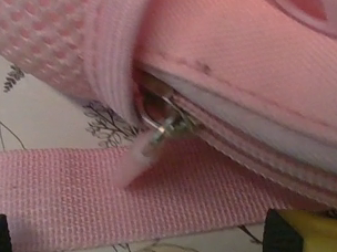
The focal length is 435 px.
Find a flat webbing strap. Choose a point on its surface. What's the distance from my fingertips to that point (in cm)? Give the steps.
Where the fingertips would meet: pixel (137, 232), depth ≈ 9.3 cm
Flat webbing strap: pixel (51, 195), depth ≈ 10.5 cm
Ahead = object depth − fingertip depth = 10.5 − 9.3 = 1.2 cm
Right of the fingertips ≈ -2.1 cm
Down from the fingertips ≈ -0.5 cm
Total distance = √(ahead² + right² + down²) = √(1.2² + (-2.1)² + (-0.5)²) = 2.5 cm
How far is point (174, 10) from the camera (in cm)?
7.2
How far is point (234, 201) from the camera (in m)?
0.103
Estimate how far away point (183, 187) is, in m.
0.106
